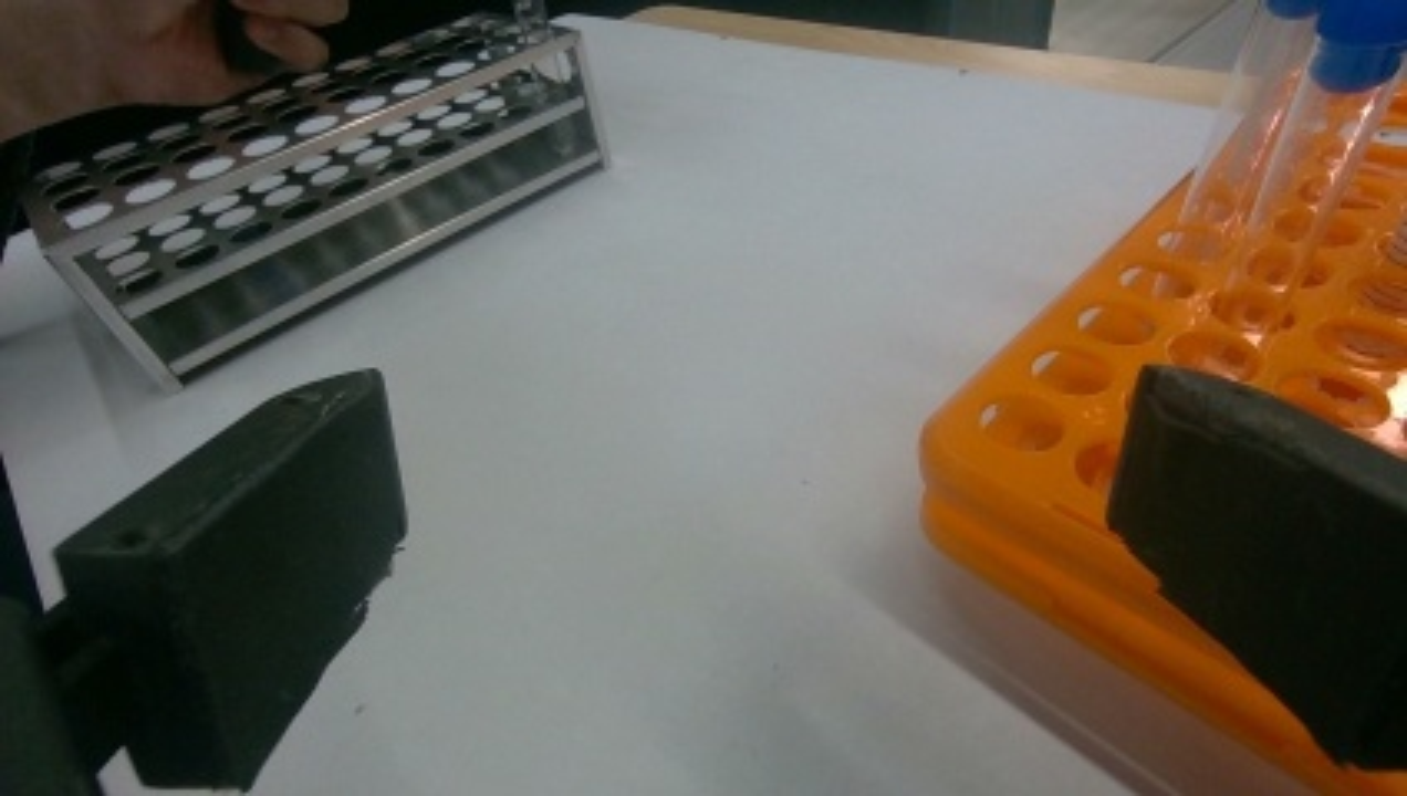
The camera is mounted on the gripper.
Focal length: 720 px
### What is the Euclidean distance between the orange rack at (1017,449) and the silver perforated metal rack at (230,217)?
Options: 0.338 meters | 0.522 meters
0.338 meters

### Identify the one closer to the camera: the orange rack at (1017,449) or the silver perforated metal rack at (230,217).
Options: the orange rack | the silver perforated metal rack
the orange rack

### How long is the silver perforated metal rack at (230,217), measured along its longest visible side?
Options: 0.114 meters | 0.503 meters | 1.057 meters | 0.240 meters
0.240 meters

